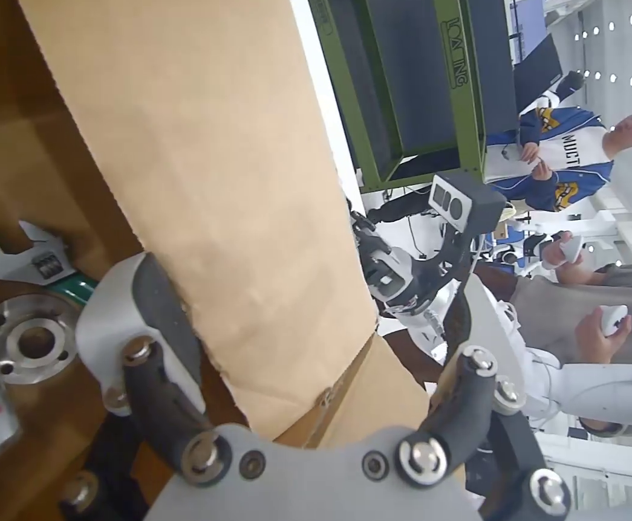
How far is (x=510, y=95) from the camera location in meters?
1.066

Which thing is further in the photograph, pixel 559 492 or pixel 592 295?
pixel 592 295

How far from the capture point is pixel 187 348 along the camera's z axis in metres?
0.091

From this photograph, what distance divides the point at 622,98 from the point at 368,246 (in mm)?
6020

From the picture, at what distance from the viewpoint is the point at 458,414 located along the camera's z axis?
2.66 inches

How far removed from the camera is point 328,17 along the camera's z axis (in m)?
0.791

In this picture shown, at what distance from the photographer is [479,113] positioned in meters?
1.041

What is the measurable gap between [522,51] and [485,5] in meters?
4.177

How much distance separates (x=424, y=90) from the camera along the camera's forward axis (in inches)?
44.07

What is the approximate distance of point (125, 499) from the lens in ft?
0.207

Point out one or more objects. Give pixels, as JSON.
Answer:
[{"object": "wrench", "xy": [30, 260]}, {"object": "metal flange", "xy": [30, 343]}]

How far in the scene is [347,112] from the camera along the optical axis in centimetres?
92.3

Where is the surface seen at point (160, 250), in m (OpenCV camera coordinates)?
(-0.059, -0.004, 0.109)

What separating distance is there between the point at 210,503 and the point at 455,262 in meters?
0.281

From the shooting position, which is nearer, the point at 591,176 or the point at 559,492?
the point at 559,492

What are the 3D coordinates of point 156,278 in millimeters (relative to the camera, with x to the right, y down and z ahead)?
(-55, 6, 99)

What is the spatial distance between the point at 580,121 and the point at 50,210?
1991 mm

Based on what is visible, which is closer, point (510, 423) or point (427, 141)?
point (510, 423)
